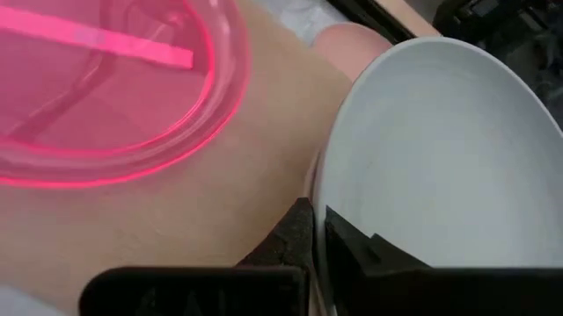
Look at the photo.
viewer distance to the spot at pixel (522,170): 182 millimetres
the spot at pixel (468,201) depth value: 172 millimetres
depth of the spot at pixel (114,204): 113 millimetres
